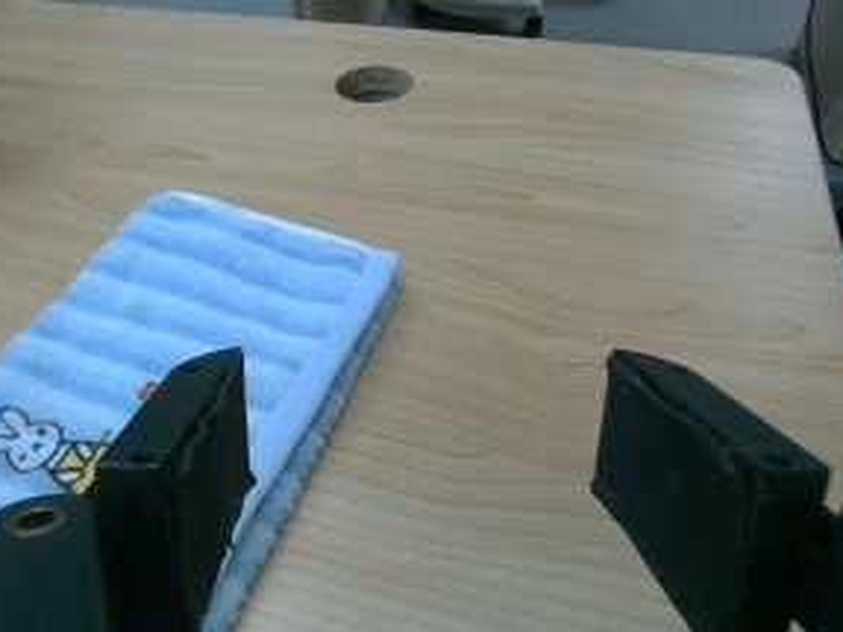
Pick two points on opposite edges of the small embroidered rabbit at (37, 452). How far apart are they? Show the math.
Real size: about 1.8 cm
Edges: (30, 473), (50, 420)
Apparent size = sqrt((50 - 30)^2 + (473 - 420)^2) = 57 px
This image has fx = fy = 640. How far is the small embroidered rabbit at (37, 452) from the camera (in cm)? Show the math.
Depth = focal length * real size / apparent size = 640 * 1.8 / 57 = 20.2 cm
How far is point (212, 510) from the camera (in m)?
0.081
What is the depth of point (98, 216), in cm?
32.2
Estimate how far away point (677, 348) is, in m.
0.244
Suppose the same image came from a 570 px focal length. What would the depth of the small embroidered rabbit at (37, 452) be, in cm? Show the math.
Depth = focal length * real size / apparent size = 570 * 1.8 / 57 = 18.0 cm
